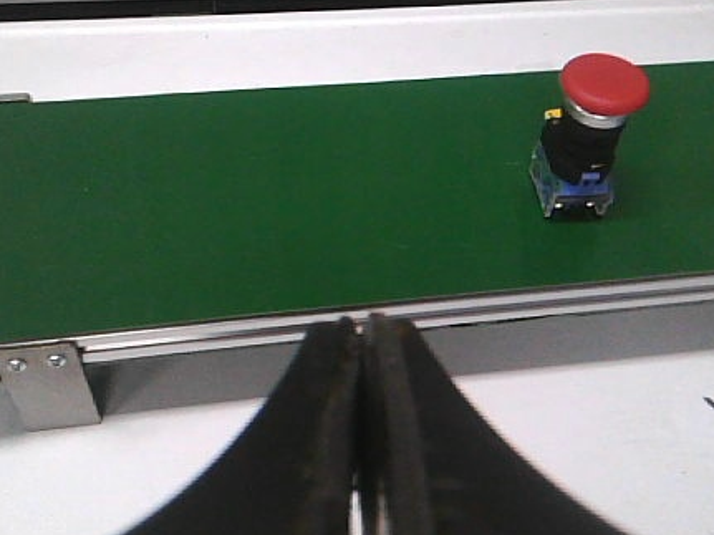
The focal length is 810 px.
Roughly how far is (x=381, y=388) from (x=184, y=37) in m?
0.520

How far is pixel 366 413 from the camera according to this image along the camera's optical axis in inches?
4.16

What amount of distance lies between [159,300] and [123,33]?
290mm

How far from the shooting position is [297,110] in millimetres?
429

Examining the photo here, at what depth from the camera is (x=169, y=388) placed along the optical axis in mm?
403

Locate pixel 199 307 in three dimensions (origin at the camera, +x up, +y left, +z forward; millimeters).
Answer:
(-17, 67, 350)

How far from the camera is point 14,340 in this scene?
0.337 metres

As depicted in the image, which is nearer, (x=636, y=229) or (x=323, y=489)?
(x=323, y=489)

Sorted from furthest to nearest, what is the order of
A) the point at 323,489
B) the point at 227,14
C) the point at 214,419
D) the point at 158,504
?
the point at 227,14 > the point at 214,419 > the point at 158,504 > the point at 323,489

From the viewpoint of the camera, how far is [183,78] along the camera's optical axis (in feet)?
1.772

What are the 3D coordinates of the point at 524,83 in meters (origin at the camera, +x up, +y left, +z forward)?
(0.103, -0.094, 0.450)

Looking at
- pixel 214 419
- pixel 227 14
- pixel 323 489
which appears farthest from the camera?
pixel 227 14

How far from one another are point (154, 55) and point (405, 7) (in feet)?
0.625

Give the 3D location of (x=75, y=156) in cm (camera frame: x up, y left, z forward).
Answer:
(5.5, 14.0, 40.1)

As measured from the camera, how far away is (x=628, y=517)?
1.241 ft

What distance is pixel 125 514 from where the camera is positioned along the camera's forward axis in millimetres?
366

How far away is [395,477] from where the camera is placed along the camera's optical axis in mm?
78

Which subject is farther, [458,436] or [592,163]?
[592,163]

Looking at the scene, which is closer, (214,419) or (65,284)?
(65,284)

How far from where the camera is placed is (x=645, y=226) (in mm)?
388

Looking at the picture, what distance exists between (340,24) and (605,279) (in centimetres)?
31.1

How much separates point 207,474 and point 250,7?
0.559 m

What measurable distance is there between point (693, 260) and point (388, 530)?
33.5 centimetres
